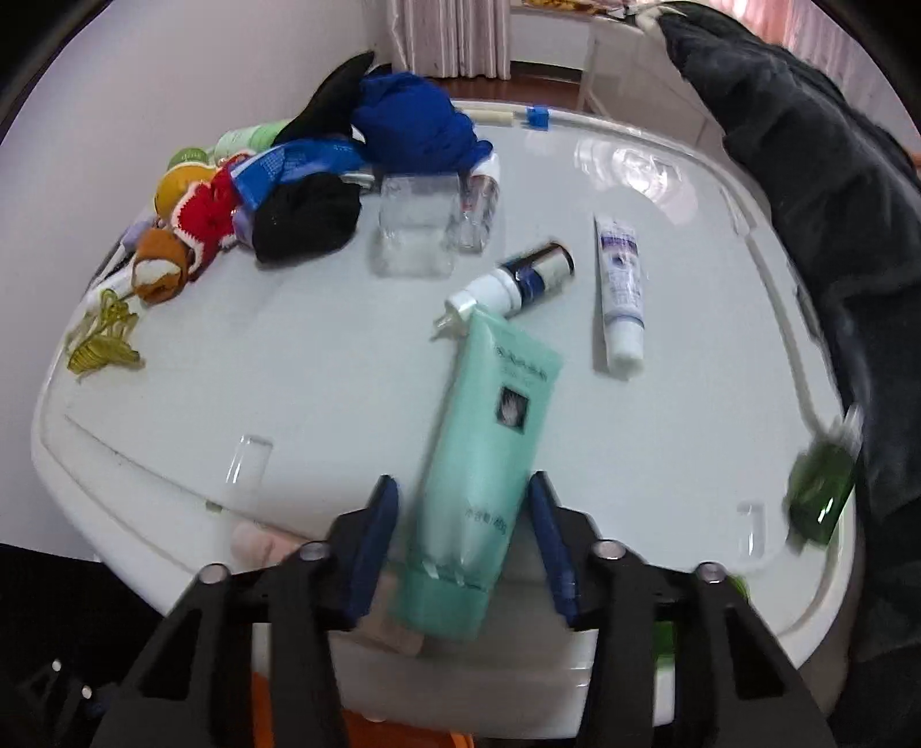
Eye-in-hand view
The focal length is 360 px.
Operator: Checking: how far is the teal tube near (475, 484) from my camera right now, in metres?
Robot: 0.112
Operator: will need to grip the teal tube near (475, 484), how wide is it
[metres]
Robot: 0.033
